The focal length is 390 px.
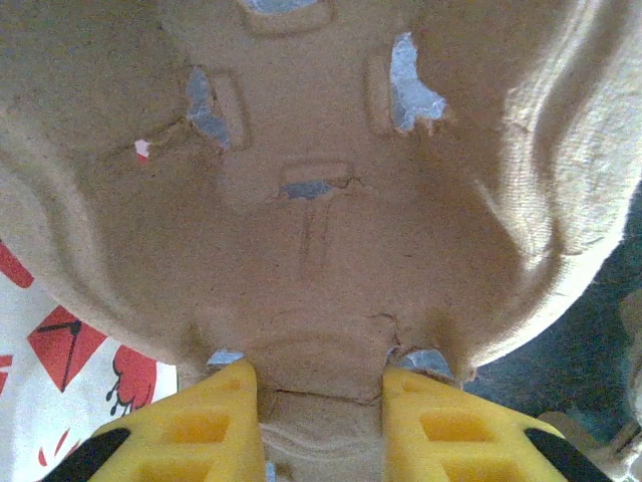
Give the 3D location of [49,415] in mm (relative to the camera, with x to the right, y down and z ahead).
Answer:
(-75, 49, 106)

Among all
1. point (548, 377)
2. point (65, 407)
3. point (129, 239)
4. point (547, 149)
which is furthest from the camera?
point (548, 377)

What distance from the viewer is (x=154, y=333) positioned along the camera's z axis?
3.55 inches

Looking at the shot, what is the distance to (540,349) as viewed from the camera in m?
0.171

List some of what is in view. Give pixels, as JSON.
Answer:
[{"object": "pulp carrier", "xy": [321, 201]}]

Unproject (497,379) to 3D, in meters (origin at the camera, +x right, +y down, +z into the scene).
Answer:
(0.077, 0.064, 0.175)

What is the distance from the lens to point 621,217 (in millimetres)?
68

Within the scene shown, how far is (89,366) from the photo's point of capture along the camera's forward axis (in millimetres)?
123

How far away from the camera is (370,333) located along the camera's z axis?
8.7 centimetres

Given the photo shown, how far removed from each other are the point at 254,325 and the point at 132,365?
0.275 feet

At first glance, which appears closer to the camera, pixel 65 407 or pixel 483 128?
pixel 483 128

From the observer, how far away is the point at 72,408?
115mm

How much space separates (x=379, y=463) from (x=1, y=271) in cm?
9.9

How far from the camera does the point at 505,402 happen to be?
17.9cm

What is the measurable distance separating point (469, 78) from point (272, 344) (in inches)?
2.67

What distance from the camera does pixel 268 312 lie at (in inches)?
3.63

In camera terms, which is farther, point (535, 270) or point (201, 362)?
point (201, 362)
